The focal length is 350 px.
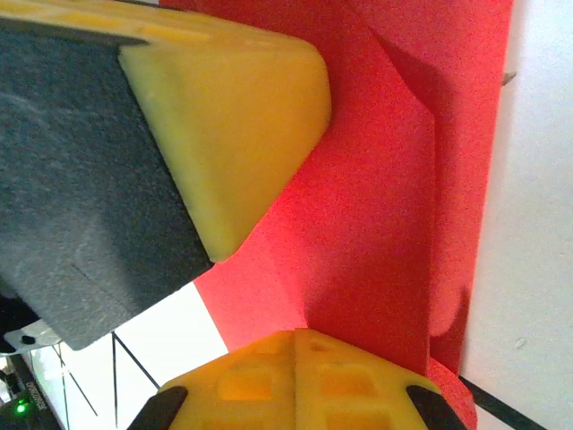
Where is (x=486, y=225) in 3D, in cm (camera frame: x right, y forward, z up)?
(3.6, 6.2, -0.1)

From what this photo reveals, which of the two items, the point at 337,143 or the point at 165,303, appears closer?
the point at 337,143

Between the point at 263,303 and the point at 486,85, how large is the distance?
0.08 m

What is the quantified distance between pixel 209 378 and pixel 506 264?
0.190 feet

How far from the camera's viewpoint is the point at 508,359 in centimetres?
6.5

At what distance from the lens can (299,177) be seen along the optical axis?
0.09 metres

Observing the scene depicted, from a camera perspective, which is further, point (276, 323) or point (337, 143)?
point (276, 323)

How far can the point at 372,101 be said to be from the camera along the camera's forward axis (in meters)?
0.07

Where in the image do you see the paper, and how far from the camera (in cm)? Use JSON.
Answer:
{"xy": [376, 224], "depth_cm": 7.5}

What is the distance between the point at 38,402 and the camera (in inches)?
14.72

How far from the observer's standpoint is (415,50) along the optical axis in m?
0.06

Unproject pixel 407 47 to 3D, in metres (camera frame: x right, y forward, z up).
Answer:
(0.022, 0.064, 0.031)

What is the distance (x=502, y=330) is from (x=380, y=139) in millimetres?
42

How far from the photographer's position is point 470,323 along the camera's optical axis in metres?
0.07

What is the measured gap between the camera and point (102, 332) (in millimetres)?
64

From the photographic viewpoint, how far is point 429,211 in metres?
0.07

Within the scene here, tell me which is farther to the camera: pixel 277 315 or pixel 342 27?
pixel 277 315

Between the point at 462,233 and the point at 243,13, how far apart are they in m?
0.07
